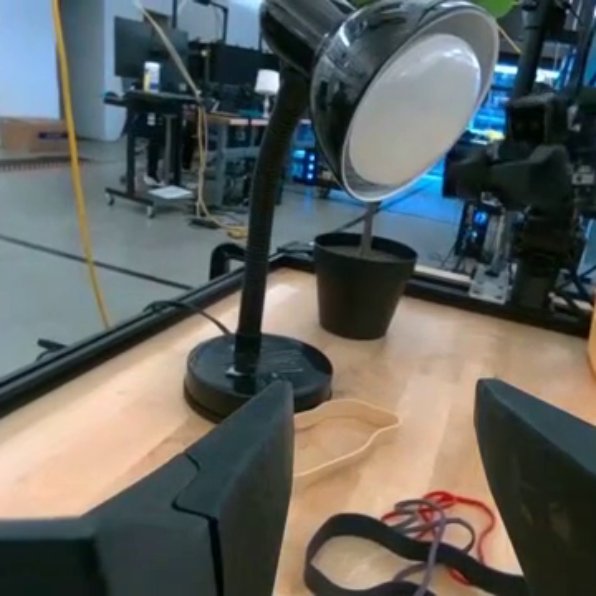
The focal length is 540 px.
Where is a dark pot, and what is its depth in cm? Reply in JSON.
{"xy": [358, 282], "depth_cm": 56.7}
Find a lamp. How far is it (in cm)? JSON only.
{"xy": [388, 60], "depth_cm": 28.3}
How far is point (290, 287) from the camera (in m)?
0.737
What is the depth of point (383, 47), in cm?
29.0
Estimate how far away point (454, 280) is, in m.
0.813
